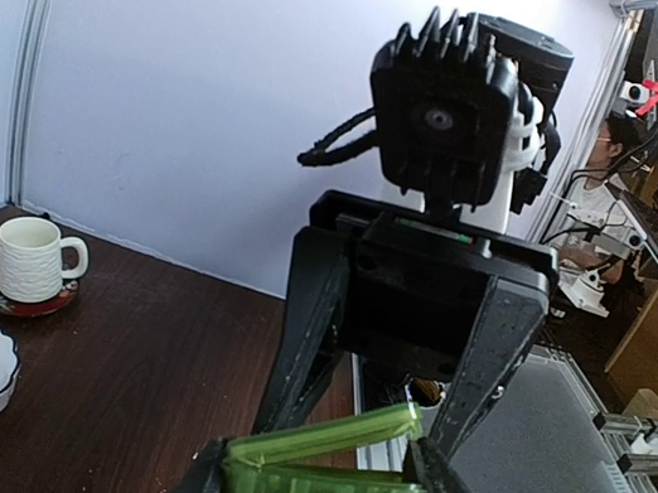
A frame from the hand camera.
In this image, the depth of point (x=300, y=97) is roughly 66 centimetres.
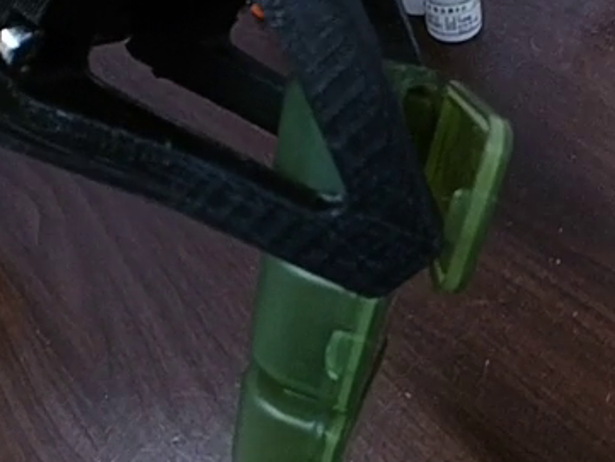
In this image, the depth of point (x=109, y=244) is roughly 28 centimetres.
